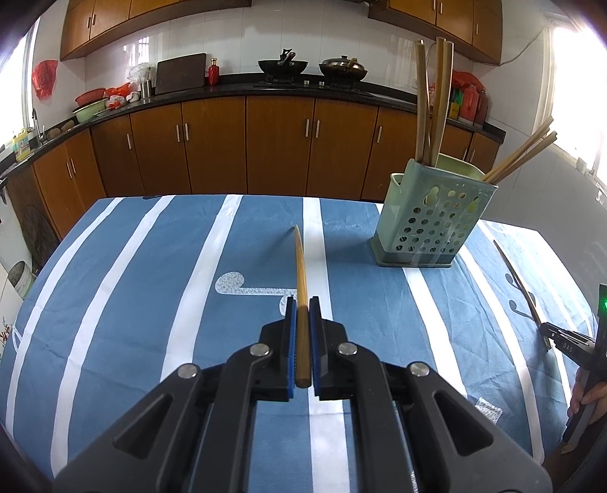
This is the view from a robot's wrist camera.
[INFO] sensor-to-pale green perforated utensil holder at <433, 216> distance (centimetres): 23.7
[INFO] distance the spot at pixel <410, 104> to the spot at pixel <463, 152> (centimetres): 54.2
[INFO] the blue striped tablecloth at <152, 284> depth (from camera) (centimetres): 23.2
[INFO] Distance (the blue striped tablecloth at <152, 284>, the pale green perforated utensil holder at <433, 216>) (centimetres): 33.7
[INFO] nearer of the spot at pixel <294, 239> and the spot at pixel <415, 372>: spot at pixel <415, 372>
